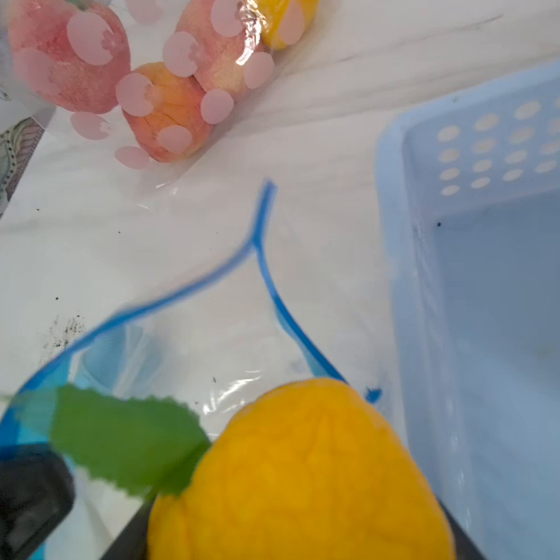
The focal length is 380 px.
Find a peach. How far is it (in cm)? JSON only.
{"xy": [158, 97], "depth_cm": 24.0}
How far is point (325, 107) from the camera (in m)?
0.270
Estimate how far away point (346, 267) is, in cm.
23.8
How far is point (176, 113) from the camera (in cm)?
25.0
